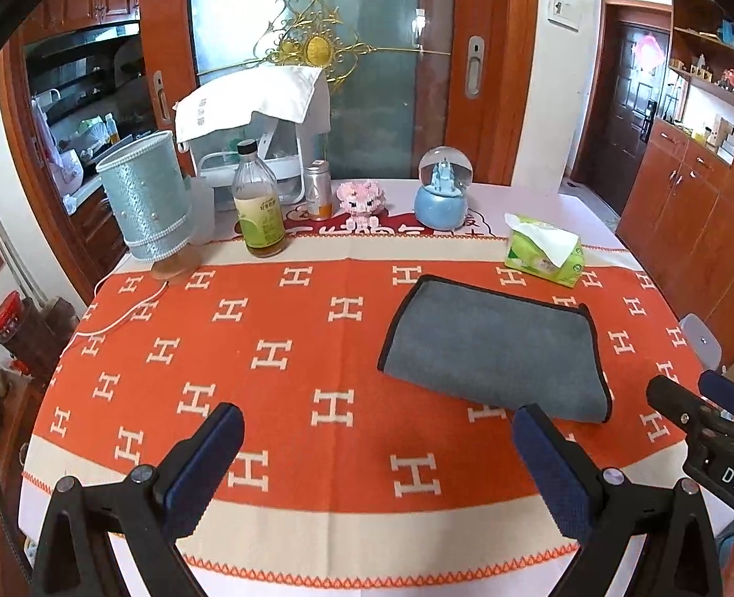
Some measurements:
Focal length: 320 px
- Find the depth of the orange tablecloth at (293, 357). In mm, please. Roughly is fine.
- 387 millimeters
- Measured from the camera, is the bottle at (259, 206) farther than the pink toy at (361, 202)? Reply YES or NO.
- NO
- Let me check the distance from the green tissue pack at (543, 252) to the orange tablecloth at (293, 357). In mm, please. Roughly is fine.
- 401 millimeters
- Taking 600 millimeters as the threshold, is the green tissue pack at (543, 252) beyond it from the camera? Reply YES or NO.
- NO
- Give me the depth of the grey towel at (490, 345). In mm, please. Roughly is fine.
- 383 millimeters
- Guess how far the snow globe at (441, 191) is from the lens. In mm, please. Roughly is fine.
- 544 millimeters
- Let me know whether the surface at (127, 260) is farther from the camera than 200 millimeters. Reply YES or NO.
- YES
